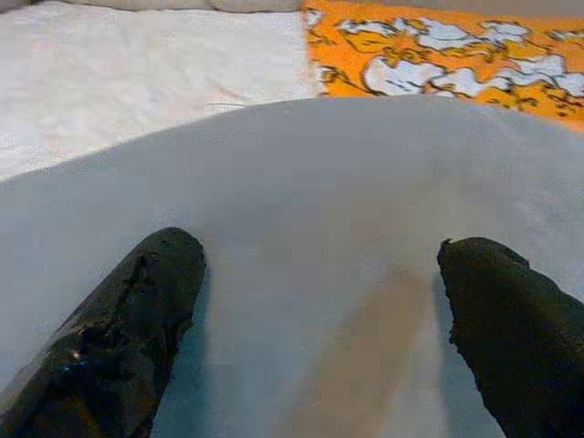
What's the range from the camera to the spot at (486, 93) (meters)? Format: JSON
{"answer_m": 0.560}
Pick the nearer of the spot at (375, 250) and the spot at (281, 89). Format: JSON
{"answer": "spot at (375, 250)"}
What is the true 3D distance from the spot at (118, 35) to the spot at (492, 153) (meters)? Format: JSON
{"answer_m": 0.778}
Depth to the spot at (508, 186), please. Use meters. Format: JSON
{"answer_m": 0.144}
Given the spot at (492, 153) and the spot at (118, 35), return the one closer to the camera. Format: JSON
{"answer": "spot at (492, 153)"}
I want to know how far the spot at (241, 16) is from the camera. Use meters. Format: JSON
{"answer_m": 0.844}
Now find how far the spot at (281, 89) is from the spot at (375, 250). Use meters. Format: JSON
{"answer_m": 0.488}
